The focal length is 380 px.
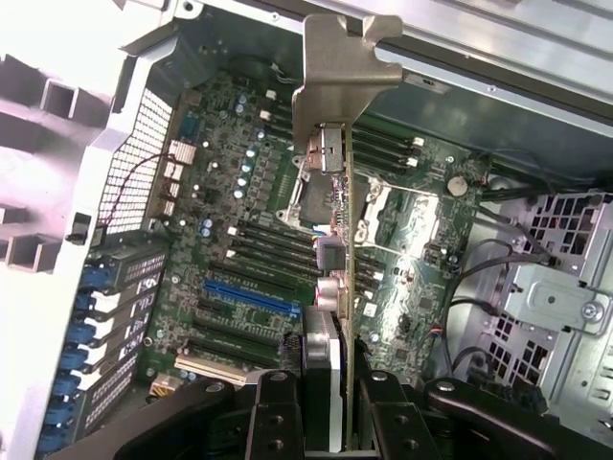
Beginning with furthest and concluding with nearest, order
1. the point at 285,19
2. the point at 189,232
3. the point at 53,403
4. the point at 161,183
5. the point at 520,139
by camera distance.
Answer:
the point at 189,232 → the point at 161,183 → the point at 520,139 → the point at 53,403 → the point at 285,19

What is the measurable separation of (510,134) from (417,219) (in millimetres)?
115

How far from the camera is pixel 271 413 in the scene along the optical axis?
0.281 feet

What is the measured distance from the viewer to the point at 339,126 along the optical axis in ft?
0.408

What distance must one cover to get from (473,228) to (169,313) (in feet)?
1.062

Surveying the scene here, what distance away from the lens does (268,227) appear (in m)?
0.374

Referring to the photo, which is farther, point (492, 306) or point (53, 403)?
point (492, 306)

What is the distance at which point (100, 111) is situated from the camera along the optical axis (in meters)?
0.377

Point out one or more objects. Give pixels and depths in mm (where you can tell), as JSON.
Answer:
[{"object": "gpu", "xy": [351, 241]}, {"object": "motherboard", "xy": [229, 193], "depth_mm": 372}]

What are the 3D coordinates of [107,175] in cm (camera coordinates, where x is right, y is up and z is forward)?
(-11.8, 3.5, 22.4)

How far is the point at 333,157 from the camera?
12.5 cm

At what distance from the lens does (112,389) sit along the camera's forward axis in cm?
32.8

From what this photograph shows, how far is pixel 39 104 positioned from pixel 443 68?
38.3 centimetres

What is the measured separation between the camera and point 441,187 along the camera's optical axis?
14.83 inches

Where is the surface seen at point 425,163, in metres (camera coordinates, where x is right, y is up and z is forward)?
(0.119, 0.071, 0.374)

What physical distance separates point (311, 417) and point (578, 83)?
44.8 cm

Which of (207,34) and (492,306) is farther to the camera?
(492,306)

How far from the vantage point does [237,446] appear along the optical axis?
0.098 metres
